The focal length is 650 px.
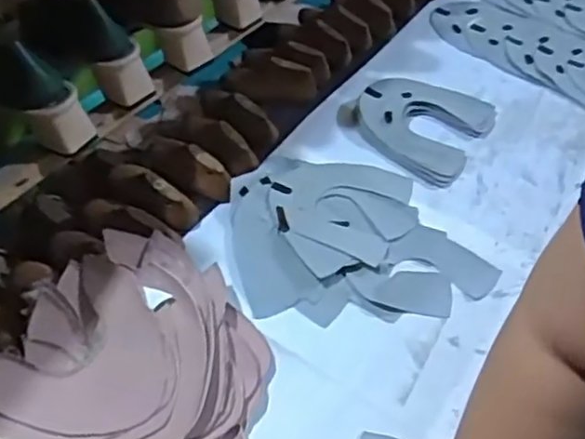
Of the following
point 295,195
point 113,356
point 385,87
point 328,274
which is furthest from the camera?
point 385,87

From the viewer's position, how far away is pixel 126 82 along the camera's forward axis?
2.543 ft

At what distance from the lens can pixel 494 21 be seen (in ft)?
3.311

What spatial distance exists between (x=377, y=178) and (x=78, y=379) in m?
0.402

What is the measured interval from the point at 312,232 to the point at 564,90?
447 millimetres

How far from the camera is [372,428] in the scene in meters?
0.638

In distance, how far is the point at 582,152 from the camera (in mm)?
829

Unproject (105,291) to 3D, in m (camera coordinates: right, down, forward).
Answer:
(-0.182, 0.071, 0.688)

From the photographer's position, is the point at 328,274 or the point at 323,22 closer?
the point at 328,274

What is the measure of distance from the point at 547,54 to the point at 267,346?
62.5cm

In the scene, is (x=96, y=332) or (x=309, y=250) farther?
(x=309, y=250)

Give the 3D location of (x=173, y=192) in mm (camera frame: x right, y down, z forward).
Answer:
(-134, -32, 780)

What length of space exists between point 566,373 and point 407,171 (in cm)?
44.8

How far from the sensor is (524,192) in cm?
79.6

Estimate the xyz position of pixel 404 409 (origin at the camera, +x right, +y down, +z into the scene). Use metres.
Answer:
(0.112, 0.190, 0.644)

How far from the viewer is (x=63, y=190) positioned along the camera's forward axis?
1062 mm

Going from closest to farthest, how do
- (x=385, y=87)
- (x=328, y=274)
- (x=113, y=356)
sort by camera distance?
(x=113, y=356) → (x=328, y=274) → (x=385, y=87)

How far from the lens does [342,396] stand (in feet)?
2.187

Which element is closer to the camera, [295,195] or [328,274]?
[328,274]

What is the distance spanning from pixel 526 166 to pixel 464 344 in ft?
0.920

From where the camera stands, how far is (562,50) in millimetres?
946

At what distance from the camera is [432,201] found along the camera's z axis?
0.796 m

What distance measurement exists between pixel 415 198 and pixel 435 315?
168mm
